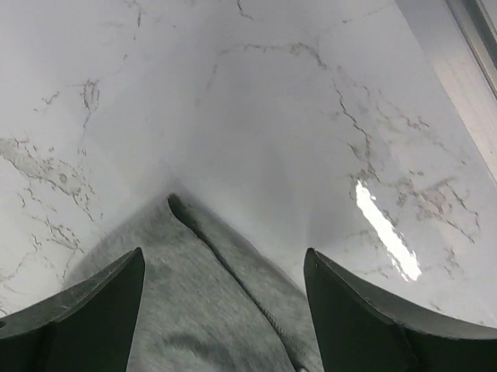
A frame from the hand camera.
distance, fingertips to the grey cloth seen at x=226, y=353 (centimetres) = 7
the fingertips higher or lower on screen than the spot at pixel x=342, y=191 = lower
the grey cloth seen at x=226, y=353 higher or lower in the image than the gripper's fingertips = lower
